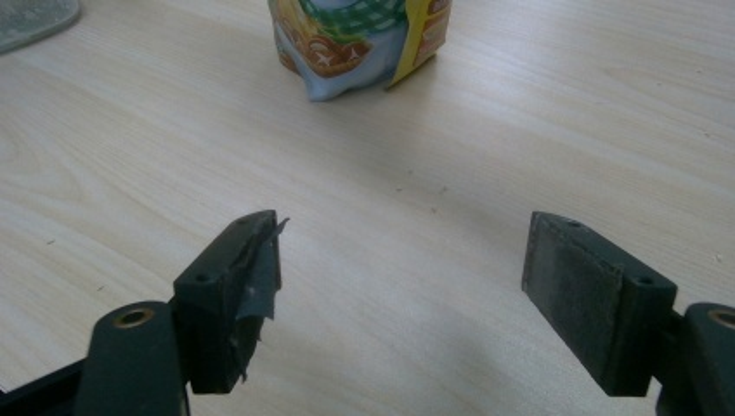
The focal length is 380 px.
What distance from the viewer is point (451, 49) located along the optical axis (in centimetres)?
21.1

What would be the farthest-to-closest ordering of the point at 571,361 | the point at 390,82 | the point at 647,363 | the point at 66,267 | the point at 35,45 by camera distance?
1. the point at 35,45
2. the point at 390,82
3. the point at 66,267
4. the point at 571,361
5. the point at 647,363

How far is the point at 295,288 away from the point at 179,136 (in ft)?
0.327

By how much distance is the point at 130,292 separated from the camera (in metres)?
0.140

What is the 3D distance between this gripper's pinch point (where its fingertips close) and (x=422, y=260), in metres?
0.037

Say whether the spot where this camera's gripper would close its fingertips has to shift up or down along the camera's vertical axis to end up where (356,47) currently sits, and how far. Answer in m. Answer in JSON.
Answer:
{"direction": "up", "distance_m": 0.074}

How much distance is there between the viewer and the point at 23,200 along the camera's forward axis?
0.536 feet

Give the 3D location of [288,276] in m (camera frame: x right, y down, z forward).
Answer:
(-0.030, 0.026, 0.142)

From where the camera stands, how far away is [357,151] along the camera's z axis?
17.4 centimetres

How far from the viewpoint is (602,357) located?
7.0 cm

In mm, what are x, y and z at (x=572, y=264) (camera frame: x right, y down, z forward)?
(43, 12, 78)

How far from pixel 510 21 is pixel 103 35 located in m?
0.245

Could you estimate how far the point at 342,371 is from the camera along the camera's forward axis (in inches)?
4.91

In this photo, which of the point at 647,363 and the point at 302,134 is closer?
the point at 647,363

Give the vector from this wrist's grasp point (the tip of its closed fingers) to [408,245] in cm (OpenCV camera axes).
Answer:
(0.7, 0.8, 3.6)

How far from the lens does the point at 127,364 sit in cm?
5.4

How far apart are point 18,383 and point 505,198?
18.8cm

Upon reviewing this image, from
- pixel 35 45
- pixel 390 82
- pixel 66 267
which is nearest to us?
pixel 66 267

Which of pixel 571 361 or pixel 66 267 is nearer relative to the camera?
pixel 571 361

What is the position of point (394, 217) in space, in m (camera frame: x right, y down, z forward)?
(0.011, 0.004, 0.155)

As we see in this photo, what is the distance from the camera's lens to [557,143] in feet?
0.572

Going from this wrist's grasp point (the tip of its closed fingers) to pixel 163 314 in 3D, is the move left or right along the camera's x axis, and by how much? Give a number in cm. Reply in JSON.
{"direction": "left", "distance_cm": 4.3}

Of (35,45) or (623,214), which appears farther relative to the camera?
(35,45)

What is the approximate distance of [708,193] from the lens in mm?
158

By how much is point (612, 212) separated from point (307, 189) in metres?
0.128

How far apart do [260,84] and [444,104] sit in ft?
0.317
